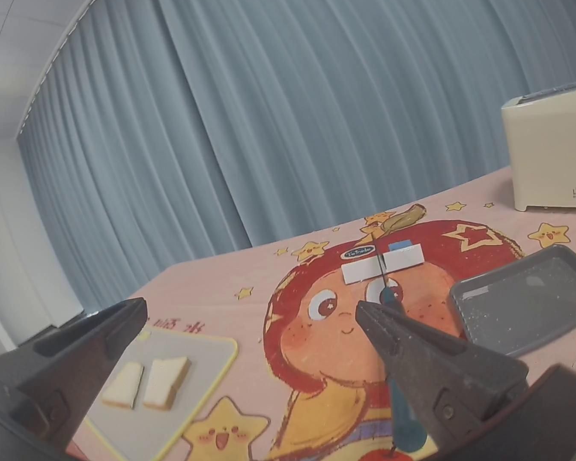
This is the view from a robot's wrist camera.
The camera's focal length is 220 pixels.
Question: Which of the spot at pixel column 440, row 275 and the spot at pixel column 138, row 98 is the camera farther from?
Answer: spot at pixel column 138, row 98

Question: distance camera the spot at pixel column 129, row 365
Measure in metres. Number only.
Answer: 0.255

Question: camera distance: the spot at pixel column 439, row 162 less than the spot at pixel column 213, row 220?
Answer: Yes

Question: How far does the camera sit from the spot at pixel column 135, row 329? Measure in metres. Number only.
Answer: 0.080

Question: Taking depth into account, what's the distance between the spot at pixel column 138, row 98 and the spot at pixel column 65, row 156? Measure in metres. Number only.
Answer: 1.230

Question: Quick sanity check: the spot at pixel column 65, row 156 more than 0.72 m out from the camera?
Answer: Yes

